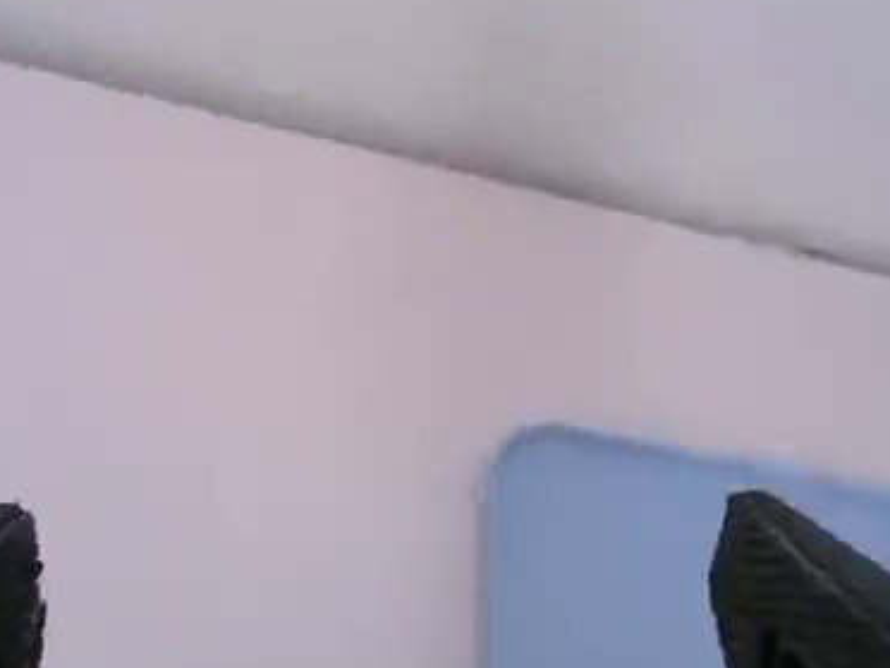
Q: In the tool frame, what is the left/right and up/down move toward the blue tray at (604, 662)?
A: Right: 8.8 centimeters / down: 24.9 centimeters.
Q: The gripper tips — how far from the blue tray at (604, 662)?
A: 32.2 centimeters.
